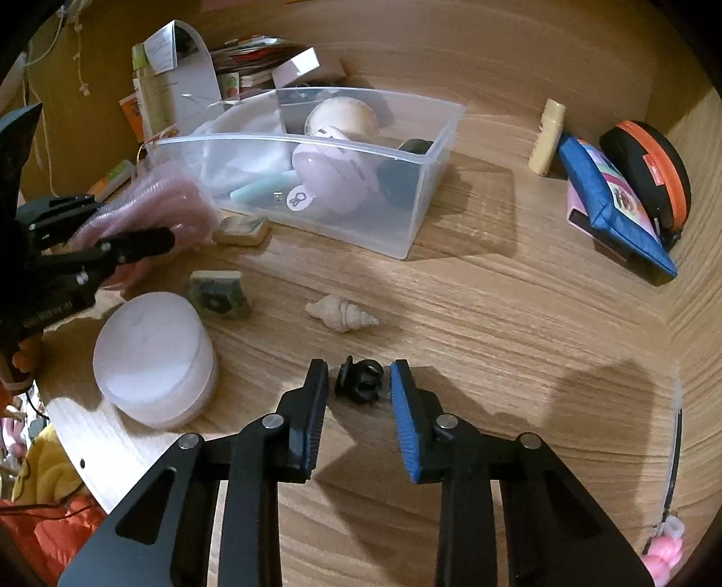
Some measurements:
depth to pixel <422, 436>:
7 cm
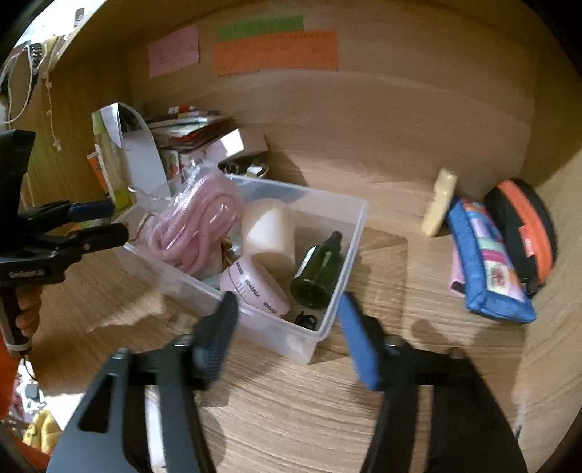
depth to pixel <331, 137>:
31 cm
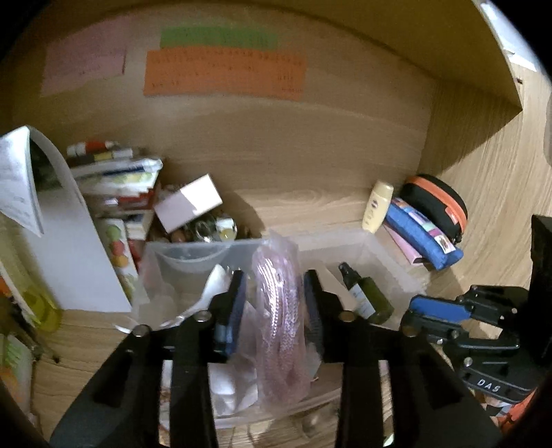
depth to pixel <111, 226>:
15 cm
